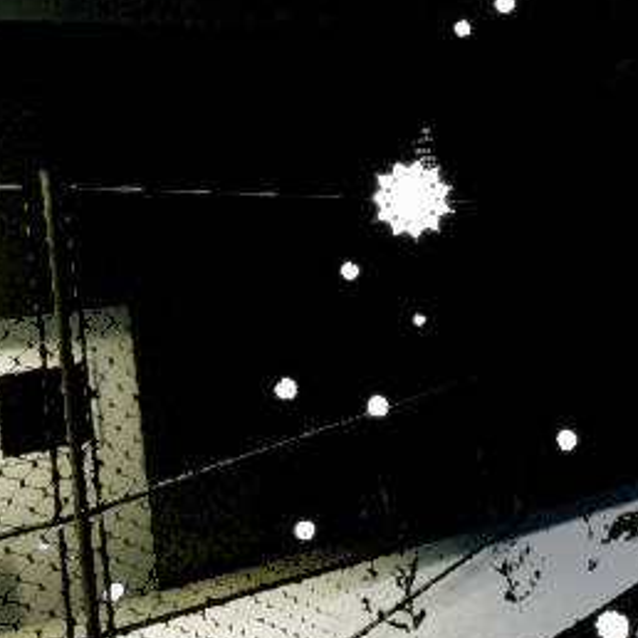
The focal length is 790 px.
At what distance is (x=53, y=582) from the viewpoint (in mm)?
7100

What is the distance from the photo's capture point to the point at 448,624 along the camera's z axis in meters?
5.30

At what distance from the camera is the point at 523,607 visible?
5.22m

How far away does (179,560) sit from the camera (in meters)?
7.34

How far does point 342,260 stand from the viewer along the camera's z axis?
7.88 m

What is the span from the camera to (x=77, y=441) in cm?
411
